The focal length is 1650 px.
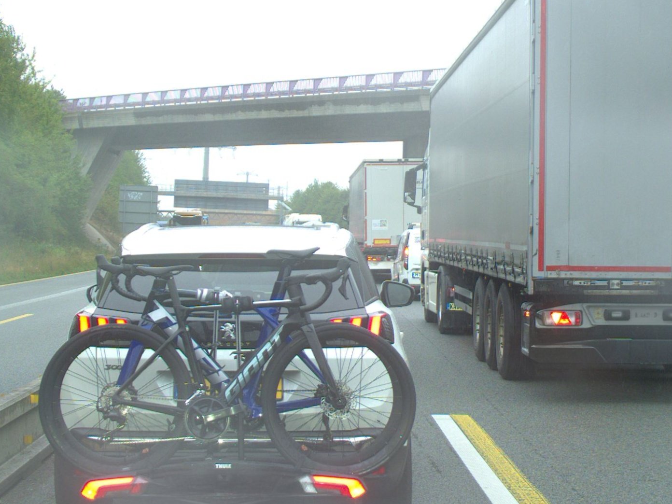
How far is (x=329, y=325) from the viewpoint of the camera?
23.7 feet

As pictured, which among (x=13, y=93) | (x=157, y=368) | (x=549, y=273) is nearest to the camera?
(x=157, y=368)

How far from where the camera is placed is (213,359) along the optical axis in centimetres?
730

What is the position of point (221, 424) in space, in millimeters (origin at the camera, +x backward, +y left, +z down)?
(-7137, 493, 738)

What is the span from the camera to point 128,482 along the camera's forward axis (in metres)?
7.09

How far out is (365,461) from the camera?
717 cm

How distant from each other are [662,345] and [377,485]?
13635 mm

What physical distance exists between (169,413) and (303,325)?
100 centimetres

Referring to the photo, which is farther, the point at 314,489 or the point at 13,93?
the point at 13,93

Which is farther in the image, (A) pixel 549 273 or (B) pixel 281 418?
(A) pixel 549 273

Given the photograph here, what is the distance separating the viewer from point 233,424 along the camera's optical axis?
281 inches

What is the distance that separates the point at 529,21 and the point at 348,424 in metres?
8.00

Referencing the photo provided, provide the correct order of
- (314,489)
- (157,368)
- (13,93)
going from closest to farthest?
(314,489), (157,368), (13,93)

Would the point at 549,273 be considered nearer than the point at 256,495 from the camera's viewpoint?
No

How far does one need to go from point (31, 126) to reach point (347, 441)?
69327mm

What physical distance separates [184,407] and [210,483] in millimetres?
652

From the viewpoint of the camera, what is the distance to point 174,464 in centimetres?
716

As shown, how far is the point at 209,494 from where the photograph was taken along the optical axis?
7.11 meters

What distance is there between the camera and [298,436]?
299 inches

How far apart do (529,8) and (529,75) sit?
582 millimetres

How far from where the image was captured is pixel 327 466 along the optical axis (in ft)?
23.6

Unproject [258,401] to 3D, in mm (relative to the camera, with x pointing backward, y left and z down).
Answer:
(-7241, 338, 651)

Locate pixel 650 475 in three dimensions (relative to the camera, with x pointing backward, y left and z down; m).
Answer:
(-10.69, -2.03, 1.43)
